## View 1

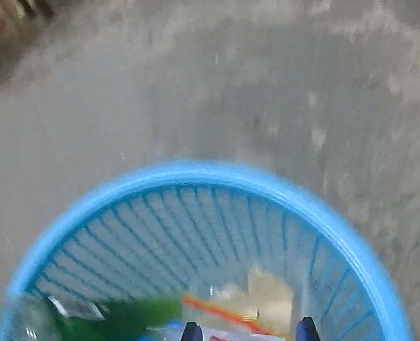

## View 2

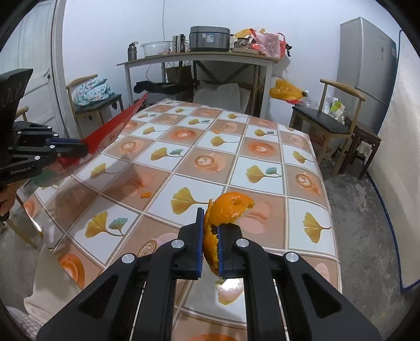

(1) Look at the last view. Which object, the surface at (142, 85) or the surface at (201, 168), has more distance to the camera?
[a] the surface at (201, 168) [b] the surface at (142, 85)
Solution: b
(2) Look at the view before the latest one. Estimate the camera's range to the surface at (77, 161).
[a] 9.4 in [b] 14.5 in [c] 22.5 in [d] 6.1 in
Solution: c
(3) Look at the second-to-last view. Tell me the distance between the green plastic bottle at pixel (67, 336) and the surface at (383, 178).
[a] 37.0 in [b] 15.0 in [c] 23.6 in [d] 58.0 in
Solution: b
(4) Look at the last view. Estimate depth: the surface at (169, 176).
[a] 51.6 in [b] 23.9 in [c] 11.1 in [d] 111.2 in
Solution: c
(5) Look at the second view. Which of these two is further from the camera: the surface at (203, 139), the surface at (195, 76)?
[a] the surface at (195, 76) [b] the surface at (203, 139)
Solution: a
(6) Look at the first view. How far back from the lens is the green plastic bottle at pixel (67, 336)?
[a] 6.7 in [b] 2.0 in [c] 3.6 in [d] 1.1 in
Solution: a
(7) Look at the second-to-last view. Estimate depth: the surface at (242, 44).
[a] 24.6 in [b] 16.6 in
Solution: a
